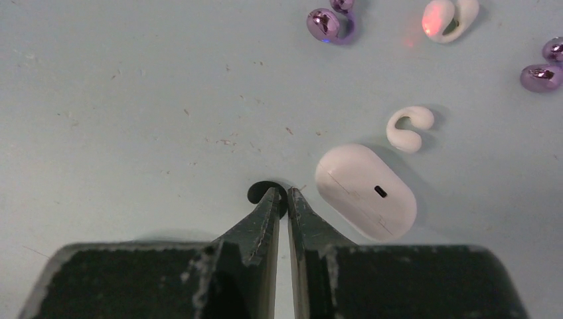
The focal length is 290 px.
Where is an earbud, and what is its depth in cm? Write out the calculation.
Pixel: (444, 13)
Edges: (421, 21), (473, 21)
Apparent span = 473 − 421 = 52 px
Real span ≈ 2.8 cm
Depth = focal length × real span / apparent span = 290 × 2.8 / 52 = 15.6 cm
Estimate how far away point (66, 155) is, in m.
0.18
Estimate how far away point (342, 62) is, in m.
0.16
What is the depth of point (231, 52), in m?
0.16
